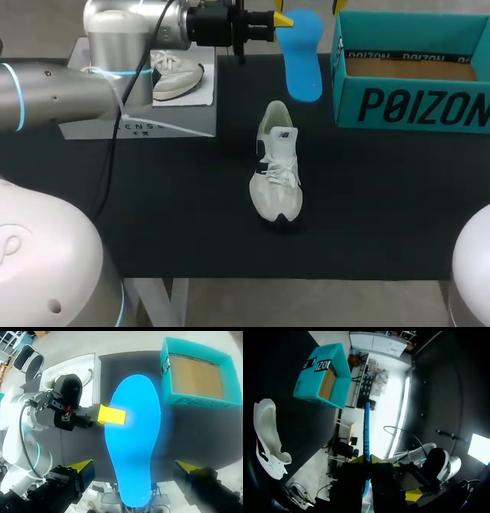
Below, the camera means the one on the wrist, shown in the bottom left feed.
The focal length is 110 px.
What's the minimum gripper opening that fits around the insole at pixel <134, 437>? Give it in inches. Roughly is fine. 3in
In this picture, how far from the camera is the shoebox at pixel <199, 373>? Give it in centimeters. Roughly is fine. 51cm
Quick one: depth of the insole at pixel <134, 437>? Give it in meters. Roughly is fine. 0.17m
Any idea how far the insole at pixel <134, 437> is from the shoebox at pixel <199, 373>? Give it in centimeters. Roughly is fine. 58cm
